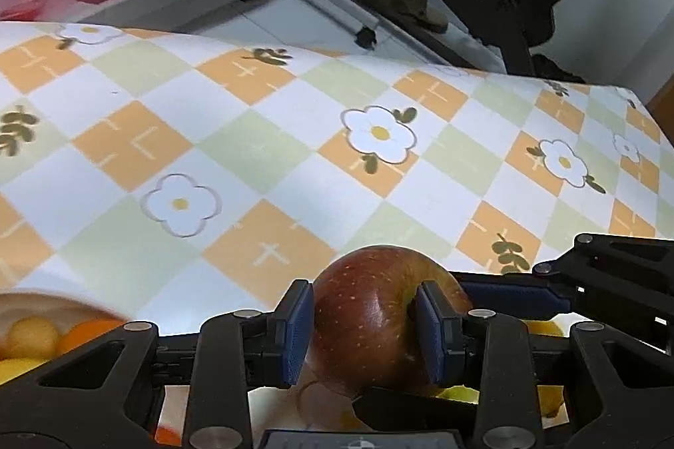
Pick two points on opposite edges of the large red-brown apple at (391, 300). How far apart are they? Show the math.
True size ≈ 4.3 cm
Edge pixels: (386, 387), (395, 246)
Apparent size = sqrt((395 - 386)^2 + (387 - 246)^2) = 141 px
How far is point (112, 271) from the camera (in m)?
0.208
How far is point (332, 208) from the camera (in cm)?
27.8
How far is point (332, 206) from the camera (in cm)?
27.9
